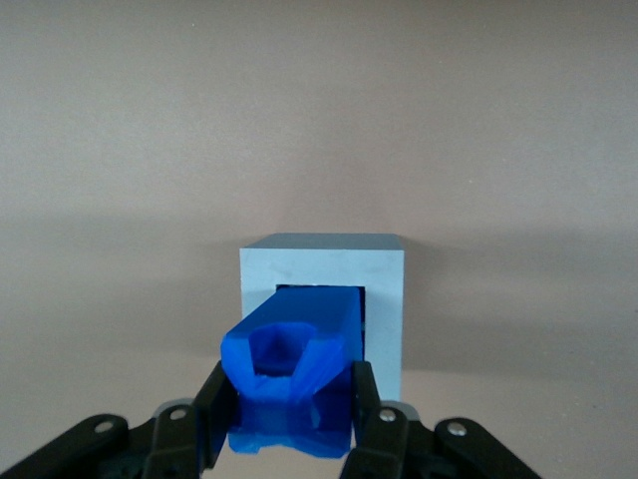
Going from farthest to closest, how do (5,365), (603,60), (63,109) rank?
(5,365), (63,109), (603,60)

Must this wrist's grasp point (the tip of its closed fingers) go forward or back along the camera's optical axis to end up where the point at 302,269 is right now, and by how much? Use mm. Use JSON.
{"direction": "forward", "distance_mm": 55}

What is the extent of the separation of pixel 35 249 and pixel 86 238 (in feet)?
0.15

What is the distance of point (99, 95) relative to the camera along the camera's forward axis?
0.29 metres

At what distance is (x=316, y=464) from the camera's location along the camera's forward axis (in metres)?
0.31

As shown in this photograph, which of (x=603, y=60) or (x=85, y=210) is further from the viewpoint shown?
(x=85, y=210)

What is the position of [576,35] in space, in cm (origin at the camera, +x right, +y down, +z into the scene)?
(16.9, -13.6, 25.3)

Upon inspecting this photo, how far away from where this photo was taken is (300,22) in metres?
0.27

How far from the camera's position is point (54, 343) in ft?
1.05

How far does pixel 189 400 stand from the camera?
11.7 cm

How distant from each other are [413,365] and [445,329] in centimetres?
3.7

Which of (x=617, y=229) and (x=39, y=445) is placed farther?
(x=39, y=445)

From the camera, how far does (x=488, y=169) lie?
26.9cm

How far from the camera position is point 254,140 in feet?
0.93

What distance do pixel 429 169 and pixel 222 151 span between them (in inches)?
5.97

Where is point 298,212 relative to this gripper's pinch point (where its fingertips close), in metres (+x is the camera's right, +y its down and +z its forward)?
(-0.009, -0.074, 0.131)

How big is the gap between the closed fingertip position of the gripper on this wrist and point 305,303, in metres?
0.03

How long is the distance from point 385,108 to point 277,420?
21.8 centimetres

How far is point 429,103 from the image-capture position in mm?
268

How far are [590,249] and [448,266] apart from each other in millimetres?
99

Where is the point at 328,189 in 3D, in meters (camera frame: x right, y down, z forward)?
(0.004, -0.037, 0.282)

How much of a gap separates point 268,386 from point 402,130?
205mm

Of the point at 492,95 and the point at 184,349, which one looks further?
the point at 184,349

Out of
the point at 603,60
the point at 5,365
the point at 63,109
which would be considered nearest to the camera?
the point at 603,60

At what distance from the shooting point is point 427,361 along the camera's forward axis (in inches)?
11.43

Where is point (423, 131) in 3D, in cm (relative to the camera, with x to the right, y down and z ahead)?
(7.0, -7.7, 27.1)

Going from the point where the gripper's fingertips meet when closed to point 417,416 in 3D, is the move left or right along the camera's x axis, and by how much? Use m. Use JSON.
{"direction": "right", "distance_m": 0.037}
